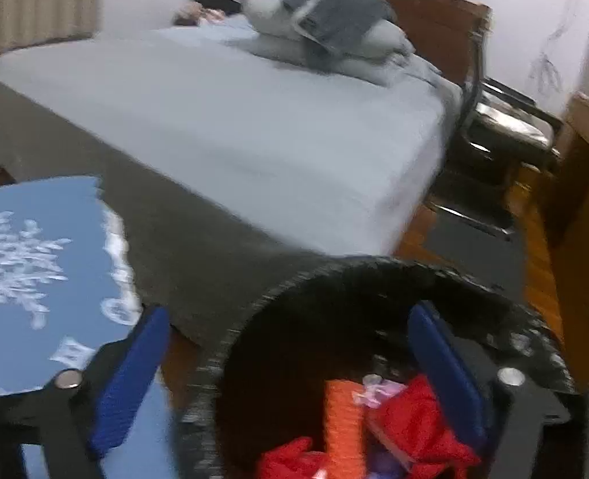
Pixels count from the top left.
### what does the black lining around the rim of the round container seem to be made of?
thin shiny plastic

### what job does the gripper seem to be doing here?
putting trash in a bin

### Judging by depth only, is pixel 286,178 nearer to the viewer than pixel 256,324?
No.

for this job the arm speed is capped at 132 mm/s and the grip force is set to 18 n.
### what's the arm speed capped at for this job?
the arm speed is capped at 132 mm/s.

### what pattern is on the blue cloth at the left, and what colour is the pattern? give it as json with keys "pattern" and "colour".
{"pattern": "snowflakes", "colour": "white"}

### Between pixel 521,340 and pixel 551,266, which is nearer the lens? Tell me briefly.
The closer one is pixel 521,340.

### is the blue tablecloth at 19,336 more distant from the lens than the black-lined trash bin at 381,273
No.

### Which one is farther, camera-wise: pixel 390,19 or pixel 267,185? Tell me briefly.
Pixel 390,19 is the more distant one.

